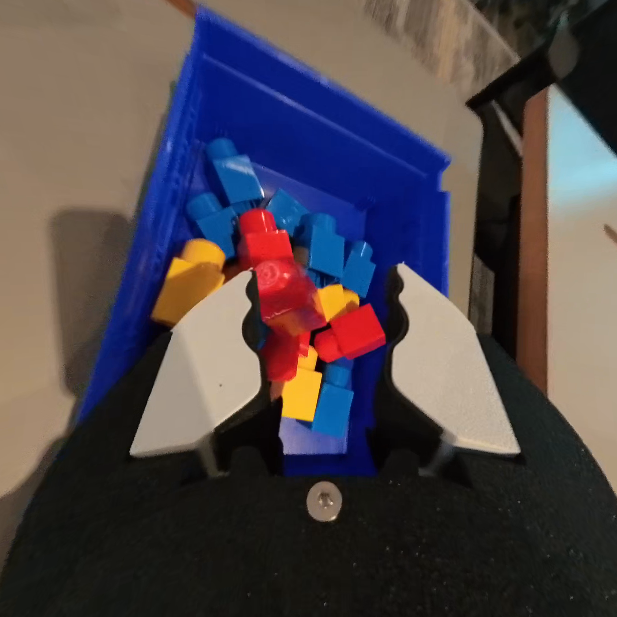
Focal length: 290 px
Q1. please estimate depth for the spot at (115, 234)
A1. Somewhere near 9 in.

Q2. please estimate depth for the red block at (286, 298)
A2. Somewhere near 7 in.

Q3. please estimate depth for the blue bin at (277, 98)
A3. Somewhere near 8 in.

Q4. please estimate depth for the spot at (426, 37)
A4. Somewhere near 61 in.

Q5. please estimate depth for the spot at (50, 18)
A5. Somewhere near 9 in.

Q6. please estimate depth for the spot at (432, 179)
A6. Somewhere near 10 in.

